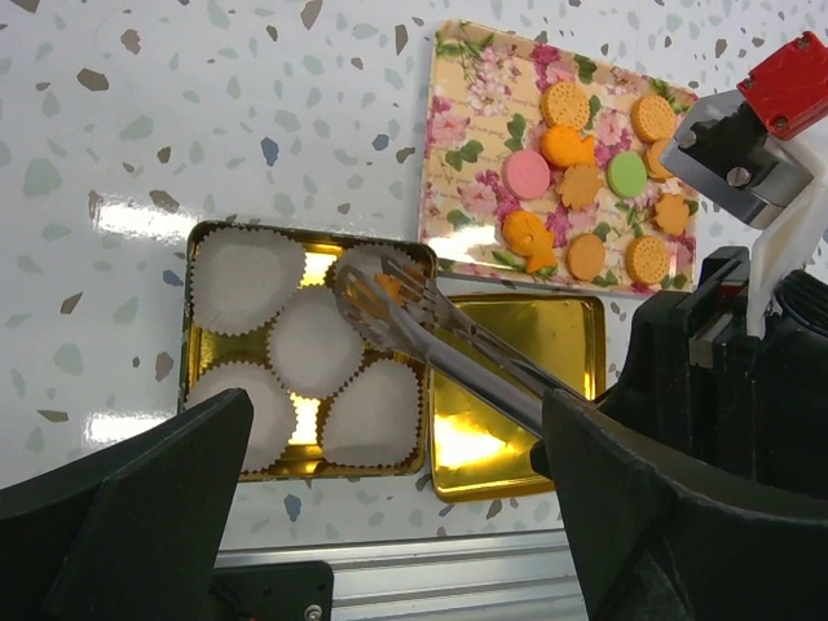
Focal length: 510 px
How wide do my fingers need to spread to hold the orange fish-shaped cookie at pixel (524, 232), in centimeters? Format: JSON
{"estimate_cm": 3.5}

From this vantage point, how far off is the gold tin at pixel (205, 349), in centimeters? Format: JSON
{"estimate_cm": 34.6}

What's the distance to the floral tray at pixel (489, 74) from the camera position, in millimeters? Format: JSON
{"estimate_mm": 442}

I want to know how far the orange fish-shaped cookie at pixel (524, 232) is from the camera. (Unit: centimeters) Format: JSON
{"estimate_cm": 43.4}

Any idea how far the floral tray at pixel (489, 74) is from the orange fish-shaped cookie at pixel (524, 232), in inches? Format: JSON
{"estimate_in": 5.7}

